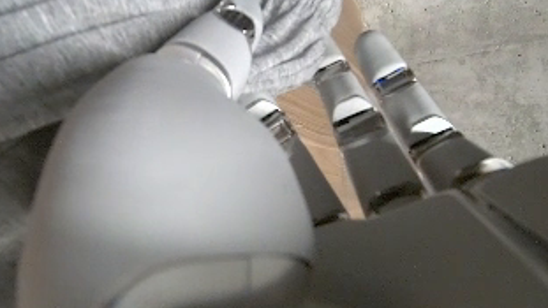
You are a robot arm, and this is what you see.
Find the distance between the spot at 527,74 and the camera. Roughly is fine. Use a full sentence.
The distance between the camera and the spot at 527,74 comes out to 87 cm.
Find the distance between the spot at 525,76 and the camera. Roughly is fine. Use a full sentence.
The distance between the camera and the spot at 525,76 comes out to 88 cm.
Find the distance between the spot at 453,87 and the camera. Roughly is fine. Use a full sentence.
The distance between the camera and the spot at 453,87 comes out to 94 cm.
